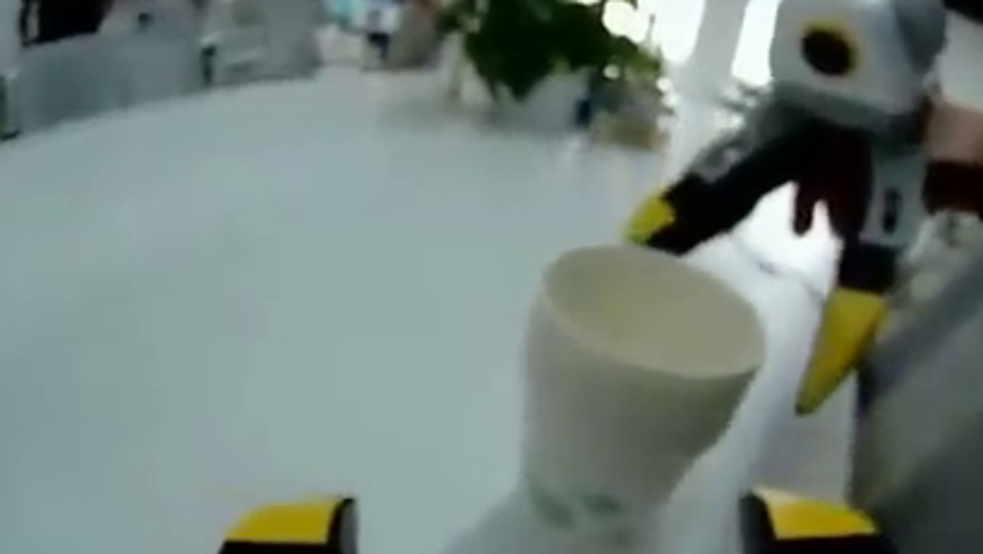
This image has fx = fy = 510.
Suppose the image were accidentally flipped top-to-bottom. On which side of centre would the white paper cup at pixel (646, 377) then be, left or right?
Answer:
right
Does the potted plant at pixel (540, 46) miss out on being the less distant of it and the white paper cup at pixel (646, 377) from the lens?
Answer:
yes
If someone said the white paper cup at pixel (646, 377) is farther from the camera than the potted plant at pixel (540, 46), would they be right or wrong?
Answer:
wrong
